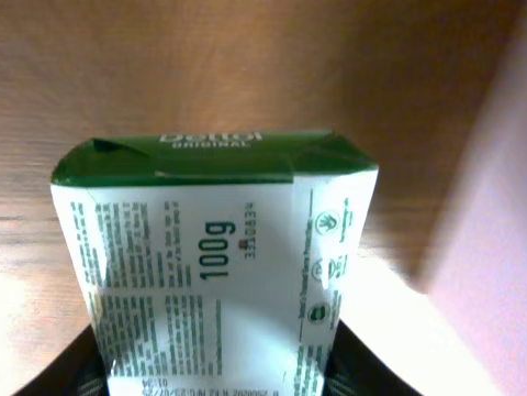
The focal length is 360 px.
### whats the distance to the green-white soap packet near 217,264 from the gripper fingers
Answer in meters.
0.038 m

